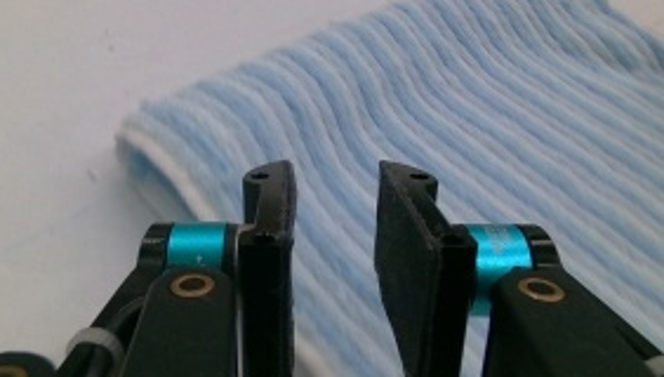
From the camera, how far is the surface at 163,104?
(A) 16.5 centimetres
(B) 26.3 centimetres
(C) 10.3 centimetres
A
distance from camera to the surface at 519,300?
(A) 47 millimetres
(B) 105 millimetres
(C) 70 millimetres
C
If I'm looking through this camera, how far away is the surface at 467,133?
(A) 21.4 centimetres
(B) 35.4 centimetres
A
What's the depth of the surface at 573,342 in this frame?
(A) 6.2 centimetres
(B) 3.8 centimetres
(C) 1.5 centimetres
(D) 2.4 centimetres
A
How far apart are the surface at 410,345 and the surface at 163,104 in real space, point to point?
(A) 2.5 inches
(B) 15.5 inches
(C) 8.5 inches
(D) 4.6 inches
D
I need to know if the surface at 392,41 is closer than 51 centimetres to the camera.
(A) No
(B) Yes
B
